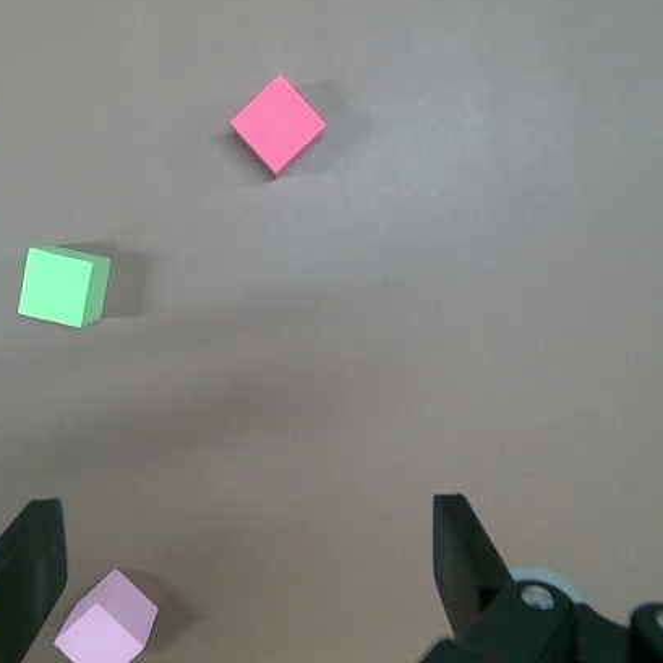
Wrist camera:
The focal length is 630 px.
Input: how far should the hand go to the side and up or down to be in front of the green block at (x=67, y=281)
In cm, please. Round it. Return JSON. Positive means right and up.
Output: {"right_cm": -18, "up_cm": 1}
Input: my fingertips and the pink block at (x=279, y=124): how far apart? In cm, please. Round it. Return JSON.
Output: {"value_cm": 42}
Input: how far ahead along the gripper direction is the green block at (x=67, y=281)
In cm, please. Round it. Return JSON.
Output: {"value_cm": 39}
